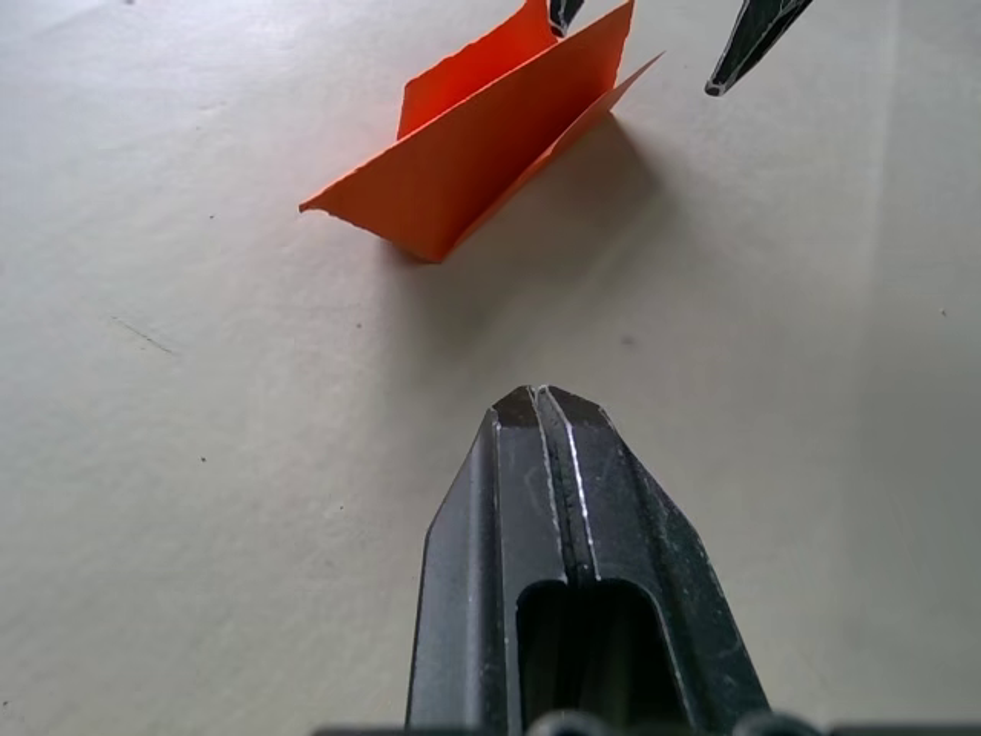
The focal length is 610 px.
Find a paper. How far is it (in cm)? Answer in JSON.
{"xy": [501, 106], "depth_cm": 16.7}
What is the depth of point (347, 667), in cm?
11.6
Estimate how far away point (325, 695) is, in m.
0.113
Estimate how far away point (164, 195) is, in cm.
18.3
